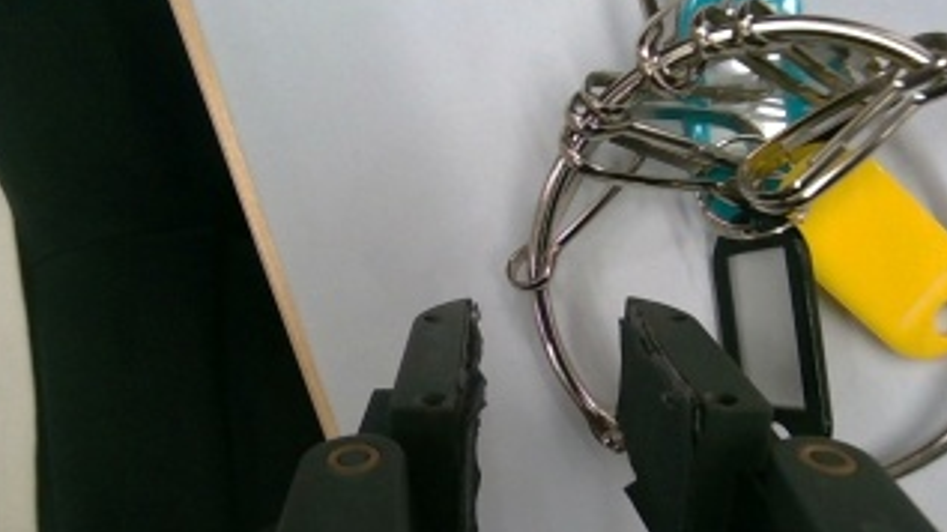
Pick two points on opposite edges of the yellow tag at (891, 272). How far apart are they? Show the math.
Actual size ~ 2.2 cm
Edges: (851, 315), (940, 222)
Size in the image = sqrt((940 - 851)**2 + (315 - 222)**2) = 129 px
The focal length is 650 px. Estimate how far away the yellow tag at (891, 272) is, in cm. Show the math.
Distance = focal length * actual size / size in the image = 650 * 2.2 / 129 = 11.1 cm
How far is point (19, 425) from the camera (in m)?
0.22
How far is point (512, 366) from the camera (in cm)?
13.5
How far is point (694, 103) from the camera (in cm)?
11.2
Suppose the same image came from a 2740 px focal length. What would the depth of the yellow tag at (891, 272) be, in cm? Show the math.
Distance = focal length * actual size / size in the image = 2740 * 2.2 / 129 = 46.7 cm
